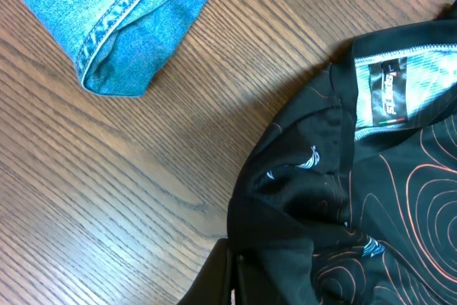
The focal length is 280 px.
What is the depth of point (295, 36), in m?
0.22
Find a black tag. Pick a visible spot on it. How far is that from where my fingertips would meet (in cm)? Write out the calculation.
Where the fingertips would meet: pixel (232, 252), depth ≈ 9.5 cm
Black tag: pixel (386, 72), depth ≈ 21.8 cm
Forward = object depth − fingertip depth = 21.8 − 9.5 = 12.3 cm
Right of the fingertips ≈ 12.1 cm
Down from the fingertips ≈ -9.9 cm
Total distance = √(forward² + right² + down²) = √(12.3² + 12.1² + (-9.9)²) = 19.9 cm
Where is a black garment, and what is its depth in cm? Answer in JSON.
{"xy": [367, 222], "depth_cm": 23.5}
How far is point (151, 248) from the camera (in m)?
0.23
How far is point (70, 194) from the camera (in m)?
0.22
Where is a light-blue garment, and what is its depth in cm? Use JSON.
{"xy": [118, 35], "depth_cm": 19.3}
